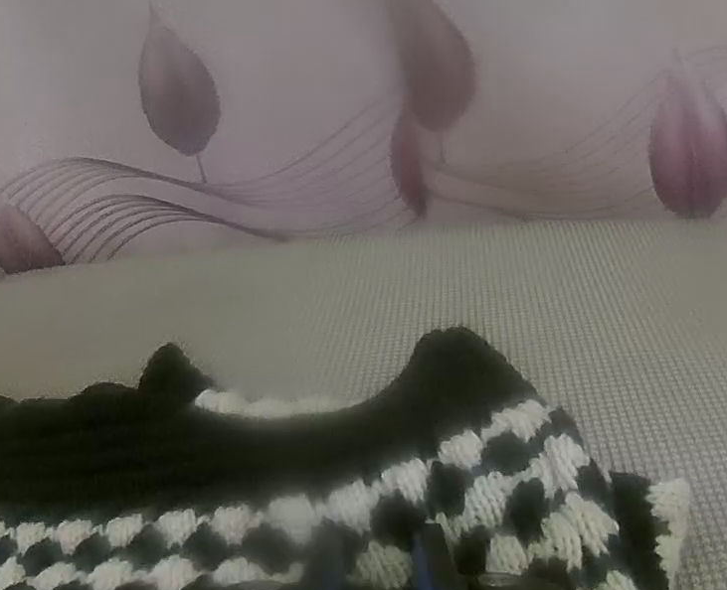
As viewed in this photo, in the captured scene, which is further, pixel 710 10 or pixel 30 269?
pixel 30 269

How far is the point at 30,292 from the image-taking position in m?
0.444

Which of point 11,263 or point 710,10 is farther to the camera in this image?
point 11,263

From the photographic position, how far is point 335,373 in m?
0.292

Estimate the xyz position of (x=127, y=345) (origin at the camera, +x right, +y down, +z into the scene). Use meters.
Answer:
(-0.118, 0.023, 0.358)

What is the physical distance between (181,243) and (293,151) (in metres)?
0.085

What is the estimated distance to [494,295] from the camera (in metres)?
0.340

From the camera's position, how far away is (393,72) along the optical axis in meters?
0.343

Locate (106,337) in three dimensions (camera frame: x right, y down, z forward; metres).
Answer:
(-0.136, 0.020, 0.375)

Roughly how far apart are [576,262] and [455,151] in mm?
82

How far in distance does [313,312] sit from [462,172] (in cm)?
10.2

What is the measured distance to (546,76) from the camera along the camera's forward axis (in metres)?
0.345

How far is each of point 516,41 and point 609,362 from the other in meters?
0.164

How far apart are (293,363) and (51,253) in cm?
19.8

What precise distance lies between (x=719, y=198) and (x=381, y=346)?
0.210m

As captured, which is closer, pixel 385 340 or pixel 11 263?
pixel 385 340

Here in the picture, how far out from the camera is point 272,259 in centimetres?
40.0

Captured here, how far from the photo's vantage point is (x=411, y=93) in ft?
1.139

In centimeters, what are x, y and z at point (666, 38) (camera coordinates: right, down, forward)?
(15.2, -13.5, 34.0)

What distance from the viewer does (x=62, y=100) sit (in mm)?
380

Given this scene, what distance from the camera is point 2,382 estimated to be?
0.343 m
